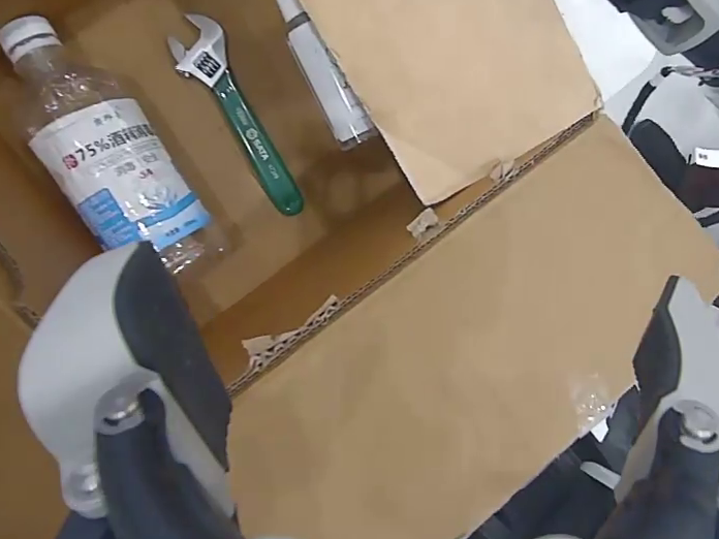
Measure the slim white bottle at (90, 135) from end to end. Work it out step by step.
Physical size ≈ 17.3 cm
Opposite edges: (8, 23), (187, 267)
Apparent size = √((187 − 8)² + (267 − 23)²) = 303 px
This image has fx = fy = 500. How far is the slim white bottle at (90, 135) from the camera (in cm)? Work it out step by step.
Distance = focal length × physical size / apparent size = 500 × 17.3 / 303 = 28.5 cm
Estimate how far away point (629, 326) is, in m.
0.259
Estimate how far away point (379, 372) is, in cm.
23.7
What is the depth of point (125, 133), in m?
0.293
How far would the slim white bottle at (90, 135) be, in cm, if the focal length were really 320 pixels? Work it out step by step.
Distance = focal length × physical size / apparent size = 320 × 17.3 / 303 = 18.3 cm
